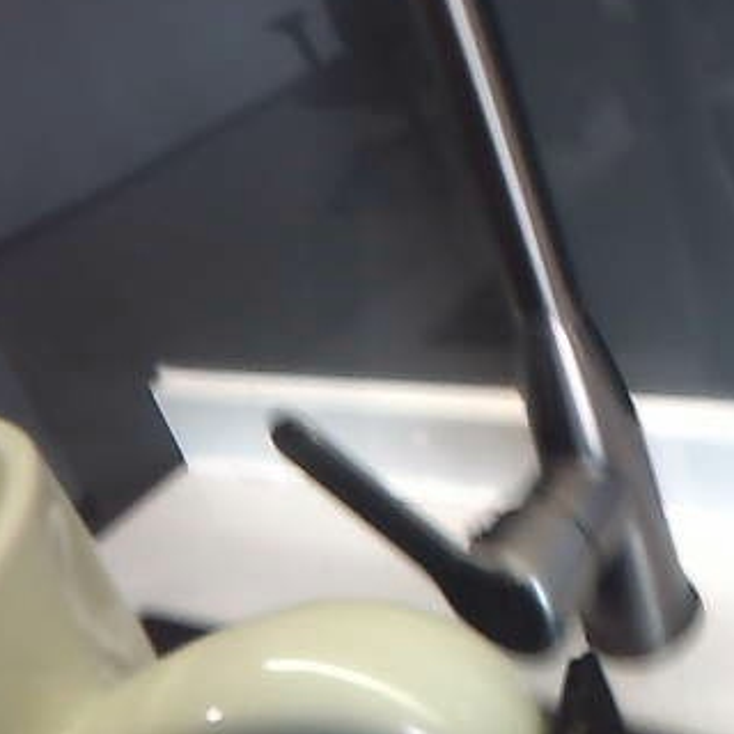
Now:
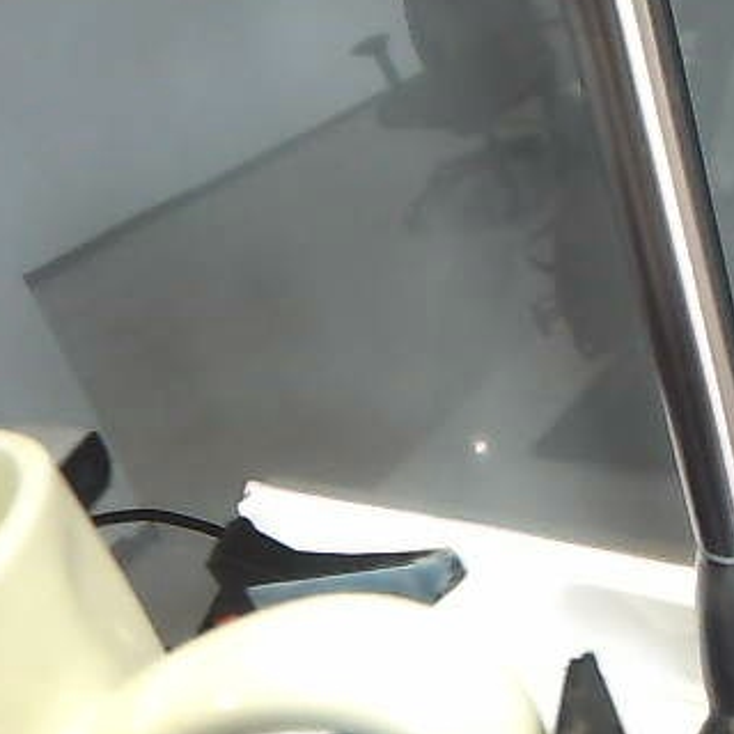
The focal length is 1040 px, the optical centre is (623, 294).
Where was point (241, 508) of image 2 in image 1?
[156, 393]
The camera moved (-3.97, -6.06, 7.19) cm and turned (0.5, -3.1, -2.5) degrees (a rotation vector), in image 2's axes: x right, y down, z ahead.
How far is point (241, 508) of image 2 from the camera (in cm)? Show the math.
In image 1: (156, 393)
Lens distortion: small
With the camera's turn undone = (156, 393) rotated by (-0.5, 3.1, 2.5) degrees = (218, 381)
Parallax in y = 381 - 508 = -127 px
Pixels from centre = 381 - 294 = 87 px
Depth = (focal length * move down - pixels from centre * move ahead) / parallax = (1040 * (-6.06) - 87 * 7.19) / (-127) = (-6302.4 - 625.53) / (-127) = -6927.93 / (-127) = 54.6 cm
